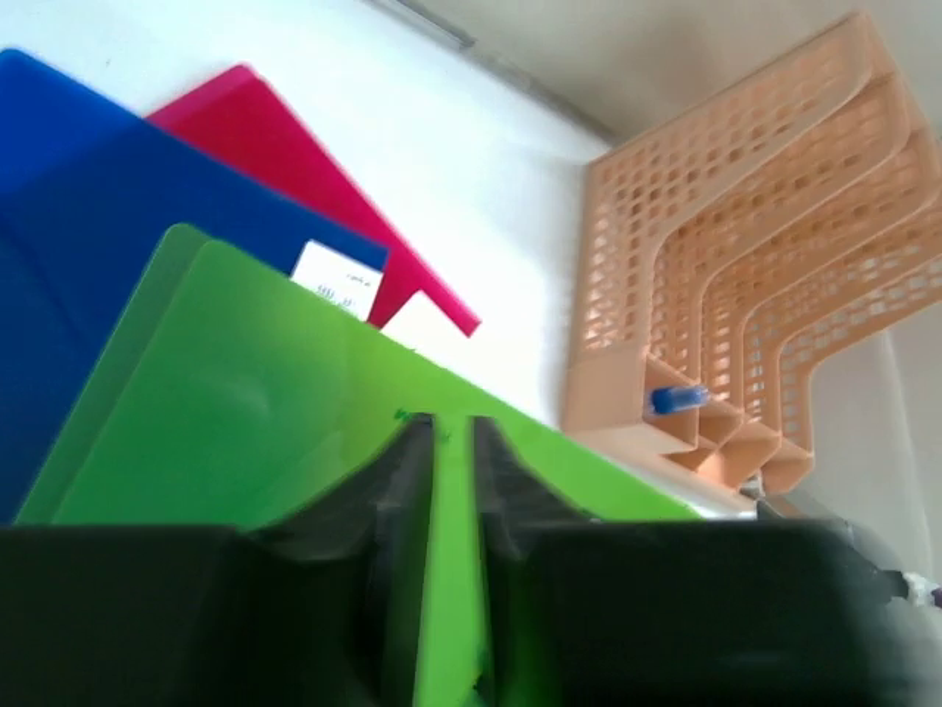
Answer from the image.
Calling sorted(objects, key=lambda o: o.y) on pixel coordinates with y pointing down, which is last, the white label at (348,283) or the red notebook at (233,118)?
the white label

If you cut the photo in half but wanted to keep the part of the blue cover at (96,183), which half would you keep, right or left?
left

If someone accidentally deleted half the image and the red notebook at (233,118) survived, which half went, left or right?
right

